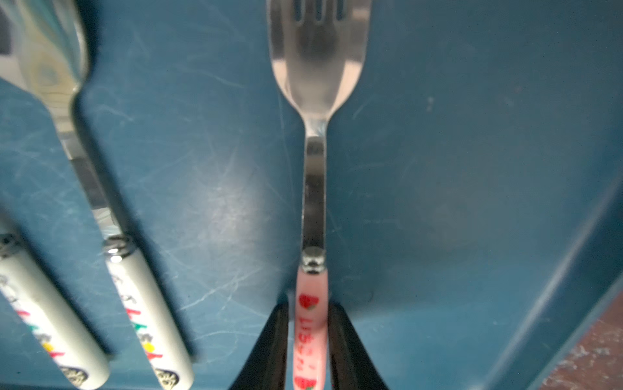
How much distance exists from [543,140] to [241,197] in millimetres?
93

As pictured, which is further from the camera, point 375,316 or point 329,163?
point 375,316

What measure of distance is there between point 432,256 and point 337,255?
3.5 cm

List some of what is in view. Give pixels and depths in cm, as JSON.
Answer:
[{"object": "blue plastic tray", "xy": [219, 209], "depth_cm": 7.6}, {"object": "pink-handled steel fork", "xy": [314, 189], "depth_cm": 6.7}]

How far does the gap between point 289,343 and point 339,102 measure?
0.104 metres

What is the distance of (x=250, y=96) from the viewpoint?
61 mm

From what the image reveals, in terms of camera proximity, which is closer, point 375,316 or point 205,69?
point 205,69

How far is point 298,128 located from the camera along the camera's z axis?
0.209 ft

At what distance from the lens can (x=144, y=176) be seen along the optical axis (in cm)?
7.2

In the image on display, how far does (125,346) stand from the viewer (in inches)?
4.53

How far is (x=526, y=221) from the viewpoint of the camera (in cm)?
7.5

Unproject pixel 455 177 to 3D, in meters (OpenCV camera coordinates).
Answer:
(0.047, -0.004, 0.069)

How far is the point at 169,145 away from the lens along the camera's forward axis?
0.067 metres

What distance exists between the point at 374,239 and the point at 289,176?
3.7 cm

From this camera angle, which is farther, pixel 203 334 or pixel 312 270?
pixel 203 334

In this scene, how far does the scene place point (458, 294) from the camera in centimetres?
9.0

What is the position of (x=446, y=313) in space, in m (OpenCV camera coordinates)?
(0.061, 0.049, 0.095)

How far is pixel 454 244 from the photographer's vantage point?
0.080 m
